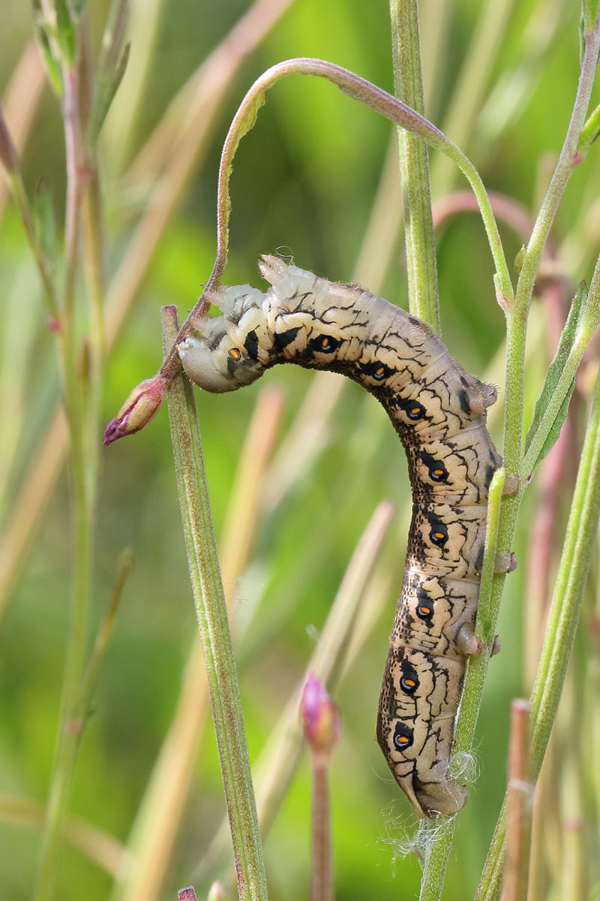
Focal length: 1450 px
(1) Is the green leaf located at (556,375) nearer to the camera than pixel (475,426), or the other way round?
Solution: The green leaf located at (556,375).
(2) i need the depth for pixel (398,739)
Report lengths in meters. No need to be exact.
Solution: 0.16 m.
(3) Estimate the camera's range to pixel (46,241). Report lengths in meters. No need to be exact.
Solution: 0.15 m.
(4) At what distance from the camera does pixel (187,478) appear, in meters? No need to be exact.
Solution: 0.12 m.
